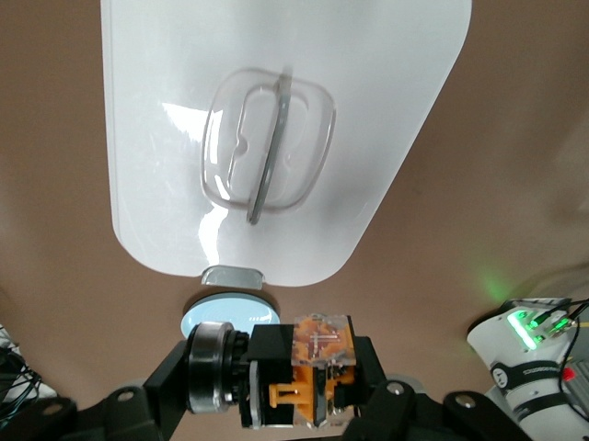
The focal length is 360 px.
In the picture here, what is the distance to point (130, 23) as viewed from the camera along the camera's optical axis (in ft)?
0.711

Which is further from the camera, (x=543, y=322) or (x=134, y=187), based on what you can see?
(x=543, y=322)

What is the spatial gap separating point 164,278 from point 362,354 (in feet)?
1.752

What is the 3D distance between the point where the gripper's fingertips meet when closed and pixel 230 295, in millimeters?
501

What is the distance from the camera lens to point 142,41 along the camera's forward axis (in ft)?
0.736

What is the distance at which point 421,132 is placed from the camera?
0.472m

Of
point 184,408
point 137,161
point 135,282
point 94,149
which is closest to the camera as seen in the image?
point 184,408

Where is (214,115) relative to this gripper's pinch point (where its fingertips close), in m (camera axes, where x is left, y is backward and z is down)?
(0.050, -0.099, -0.139)

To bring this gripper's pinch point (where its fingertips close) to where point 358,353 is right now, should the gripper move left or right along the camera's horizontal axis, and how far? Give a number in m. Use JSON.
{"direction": "right", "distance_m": 0.035}

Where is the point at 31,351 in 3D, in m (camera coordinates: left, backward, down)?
(0.528, -0.704, 0.259)

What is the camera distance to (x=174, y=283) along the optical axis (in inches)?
24.24

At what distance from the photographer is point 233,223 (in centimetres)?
33.4

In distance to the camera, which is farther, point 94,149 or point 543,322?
point 543,322

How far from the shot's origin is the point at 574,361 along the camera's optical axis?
736 mm

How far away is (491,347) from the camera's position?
0.779 m

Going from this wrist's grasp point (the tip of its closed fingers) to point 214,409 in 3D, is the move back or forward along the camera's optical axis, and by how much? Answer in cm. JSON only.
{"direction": "back", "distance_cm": 3.0}

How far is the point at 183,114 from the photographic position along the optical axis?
10.20 inches

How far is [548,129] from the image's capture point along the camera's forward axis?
48.7cm

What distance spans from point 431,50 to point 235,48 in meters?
0.137

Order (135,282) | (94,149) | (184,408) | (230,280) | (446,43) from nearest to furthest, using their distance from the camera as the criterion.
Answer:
(184,408) → (446,43) → (230,280) → (94,149) → (135,282)

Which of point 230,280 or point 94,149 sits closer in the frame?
point 230,280

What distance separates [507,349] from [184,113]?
2.633 feet

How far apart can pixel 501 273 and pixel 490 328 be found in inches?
6.23

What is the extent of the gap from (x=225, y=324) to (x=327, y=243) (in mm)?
227

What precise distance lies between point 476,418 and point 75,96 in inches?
18.06

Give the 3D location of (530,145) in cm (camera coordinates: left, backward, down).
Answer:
(-33.4, -50.3, -10.9)

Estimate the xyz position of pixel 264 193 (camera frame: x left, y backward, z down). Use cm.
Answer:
(2.7, -30.1, -2.4)
